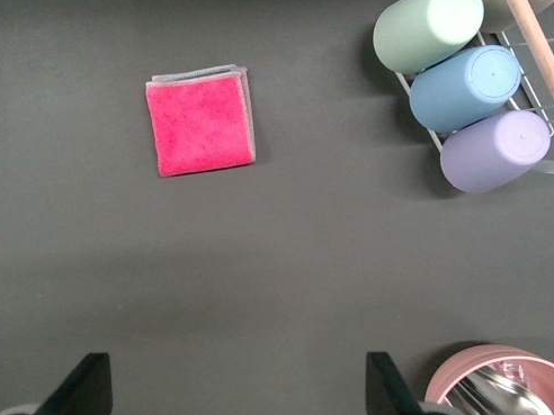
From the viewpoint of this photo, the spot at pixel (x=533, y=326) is 609 mm away.
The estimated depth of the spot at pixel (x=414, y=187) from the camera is 574 mm.
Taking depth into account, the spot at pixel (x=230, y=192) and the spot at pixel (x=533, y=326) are 456 mm apart.
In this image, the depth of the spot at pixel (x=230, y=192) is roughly 568 mm.
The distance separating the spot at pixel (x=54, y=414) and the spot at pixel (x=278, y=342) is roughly 513 mm.
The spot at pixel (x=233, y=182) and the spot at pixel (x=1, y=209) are 313 mm apart.
